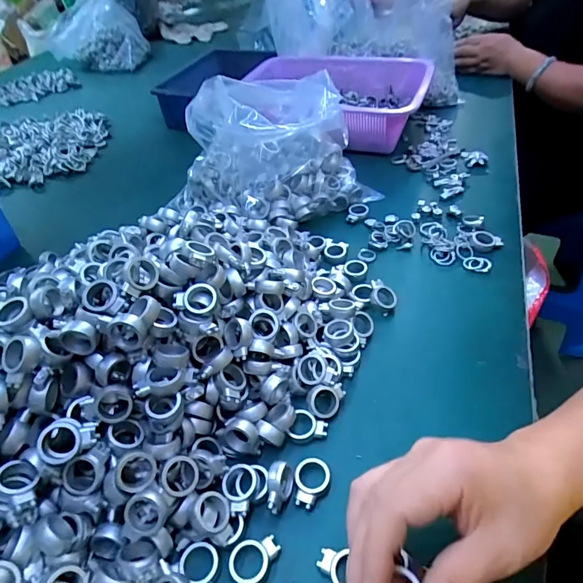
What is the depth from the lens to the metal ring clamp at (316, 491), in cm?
31.1
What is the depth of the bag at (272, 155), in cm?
51.5
